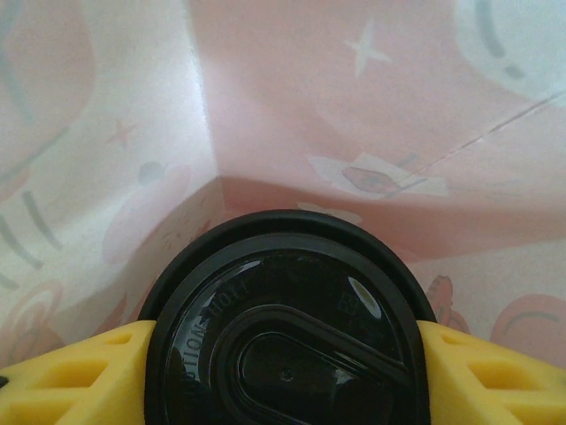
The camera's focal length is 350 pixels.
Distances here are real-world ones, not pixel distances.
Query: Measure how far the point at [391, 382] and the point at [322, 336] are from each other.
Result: roughly 1.9 cm
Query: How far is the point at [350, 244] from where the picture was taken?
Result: roughly 10.1 cm
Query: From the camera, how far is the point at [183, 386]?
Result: roughly 8.3 cm
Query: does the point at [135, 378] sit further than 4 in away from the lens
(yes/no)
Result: no
